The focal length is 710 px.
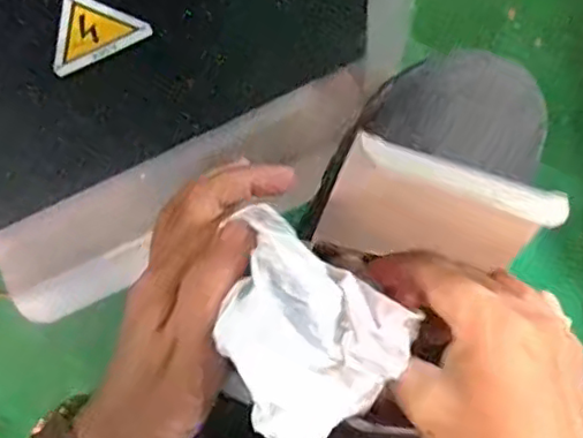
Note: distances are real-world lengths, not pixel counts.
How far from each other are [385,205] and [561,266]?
0.90 metres

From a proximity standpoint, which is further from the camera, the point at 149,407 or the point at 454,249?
the point at 454,249

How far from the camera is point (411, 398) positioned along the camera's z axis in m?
0.32

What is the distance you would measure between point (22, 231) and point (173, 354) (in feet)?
2.38

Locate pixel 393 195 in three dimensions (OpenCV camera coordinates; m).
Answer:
(0.050, -0.012, 0.347)

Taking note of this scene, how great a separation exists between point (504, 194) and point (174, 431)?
0.19 m

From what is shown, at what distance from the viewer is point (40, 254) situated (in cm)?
100.5

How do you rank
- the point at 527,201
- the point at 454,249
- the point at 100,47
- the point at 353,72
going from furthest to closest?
the point at 353,72 → the point at 100,47 → the point at 454,249 → the point at 527,201

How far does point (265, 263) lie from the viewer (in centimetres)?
32.0

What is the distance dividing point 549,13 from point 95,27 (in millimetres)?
968

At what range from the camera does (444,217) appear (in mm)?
347

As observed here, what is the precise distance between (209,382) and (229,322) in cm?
3.3

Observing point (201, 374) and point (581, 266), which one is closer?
point (201, 374)

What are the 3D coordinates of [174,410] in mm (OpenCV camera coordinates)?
(-54, 88, 323)

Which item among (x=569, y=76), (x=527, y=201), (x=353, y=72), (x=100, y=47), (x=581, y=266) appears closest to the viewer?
(x=527, y=201)

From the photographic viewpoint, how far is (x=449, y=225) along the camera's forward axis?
0.35 m

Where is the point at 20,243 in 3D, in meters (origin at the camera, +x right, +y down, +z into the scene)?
(-0.373, 0.034, 0.985)

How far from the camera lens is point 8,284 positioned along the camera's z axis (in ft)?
3.35

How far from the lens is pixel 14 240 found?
979 millimetres

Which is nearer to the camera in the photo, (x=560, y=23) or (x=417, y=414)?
(x=417, y=414)

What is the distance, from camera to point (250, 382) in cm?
30.6

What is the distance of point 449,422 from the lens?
0.30 metres

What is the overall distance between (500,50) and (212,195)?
1.14 meters
